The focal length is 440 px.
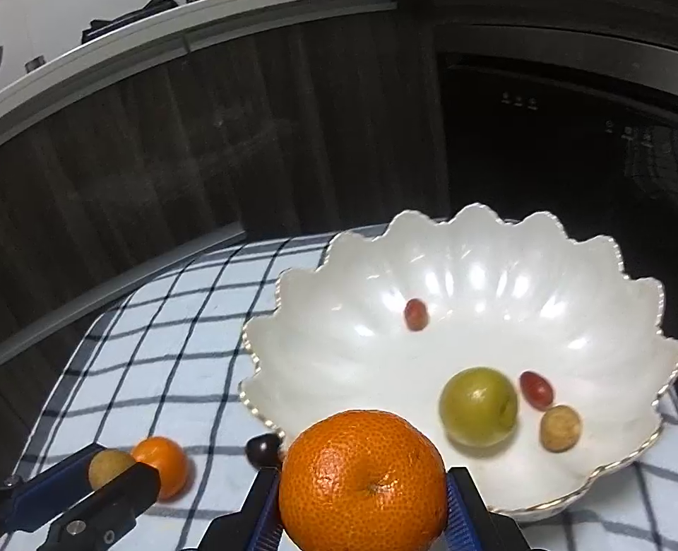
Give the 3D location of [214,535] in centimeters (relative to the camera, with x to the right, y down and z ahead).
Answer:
(-2.8, 5.5, 7.9)

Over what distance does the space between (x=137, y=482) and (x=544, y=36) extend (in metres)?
0.614

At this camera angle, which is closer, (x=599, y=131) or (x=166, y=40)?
(x=599, y=131)

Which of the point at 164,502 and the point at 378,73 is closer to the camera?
the point at 164,502

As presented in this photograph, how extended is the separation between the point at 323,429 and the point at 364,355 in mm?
229

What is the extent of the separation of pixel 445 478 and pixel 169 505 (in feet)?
0.777

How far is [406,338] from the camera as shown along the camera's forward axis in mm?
342

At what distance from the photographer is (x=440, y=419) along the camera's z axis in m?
0.243

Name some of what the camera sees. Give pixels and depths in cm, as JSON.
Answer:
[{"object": "small brown fruit", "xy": [559, 429], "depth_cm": 21.6}, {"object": "dark plum", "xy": [263, 448], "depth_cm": 26.2}, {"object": "green fruit", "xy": [478, 406], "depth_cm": 22.2}]

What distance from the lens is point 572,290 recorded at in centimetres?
30.6

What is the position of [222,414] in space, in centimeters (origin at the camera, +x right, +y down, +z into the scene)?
(-9.2, 10.6, 32.0)

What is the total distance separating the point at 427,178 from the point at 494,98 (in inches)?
10.63

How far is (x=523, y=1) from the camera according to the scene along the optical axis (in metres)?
0.467

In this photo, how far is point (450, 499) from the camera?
97mm

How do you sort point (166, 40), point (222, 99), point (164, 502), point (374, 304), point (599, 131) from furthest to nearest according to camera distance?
point (222, 99) → point (166, 40) → point (599, 131) → point (374, 304) → point (164, 502)

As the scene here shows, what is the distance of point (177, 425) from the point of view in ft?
1.042

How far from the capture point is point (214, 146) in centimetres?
67.2

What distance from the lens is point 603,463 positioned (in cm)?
17.6
